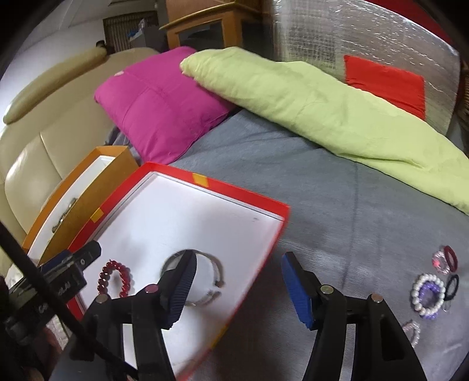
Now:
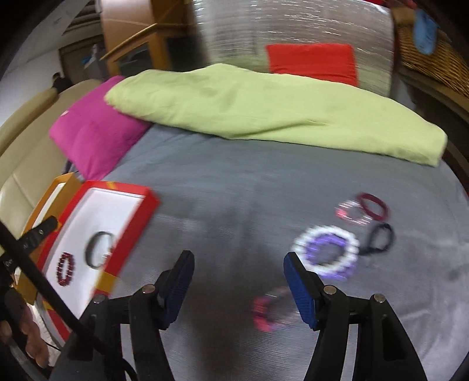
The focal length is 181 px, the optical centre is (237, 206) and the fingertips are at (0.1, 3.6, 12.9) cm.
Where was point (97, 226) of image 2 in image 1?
[179, 238]
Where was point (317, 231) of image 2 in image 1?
[425, 278]
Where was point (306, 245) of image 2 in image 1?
[419, 291]
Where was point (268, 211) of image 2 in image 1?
[393, 253]
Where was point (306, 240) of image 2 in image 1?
[420, 286]
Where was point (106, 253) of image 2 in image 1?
[212, 287]
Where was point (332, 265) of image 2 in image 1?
[431, 308]
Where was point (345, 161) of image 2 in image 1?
[432, 209]
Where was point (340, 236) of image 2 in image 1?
[436, 284]
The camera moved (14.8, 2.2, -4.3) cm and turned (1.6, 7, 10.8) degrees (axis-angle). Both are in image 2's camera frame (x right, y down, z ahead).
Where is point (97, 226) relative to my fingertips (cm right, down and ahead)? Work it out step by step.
Same point in image 1: (179, 238)
Lens distortion: too large to triangulate
Estimated depth ≈ 24.1 cm
Right of the camera ≈ -24.1 cm
Down from the camera ≈ 3.5 cm
From the fingertips = (right, down, depth) - fingertips = (-24.1, 3.5, 24.1) - (0.1, 3.6, 12.9) = (-24.2, -0.1, 11.2) cm
Would closing now pinch that exact spot? no
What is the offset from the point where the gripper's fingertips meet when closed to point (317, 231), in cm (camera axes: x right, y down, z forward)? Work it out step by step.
Same point in image 1: (425, 278)
Lens distortion: too large to triangulate
Estimated depth ≈ 18.7 cm
Right of the camera ≈ 8.9 cm
Down from the camera ≈ 2.7 cm
From the fingertips = (right, down, depth) - fingertips = (8.9, 2.7, 18.7) - (0.1, 3.6, 12.9) = (8.8, -0.9, 5.8) cm
Would closing now pinch that exact spot? no
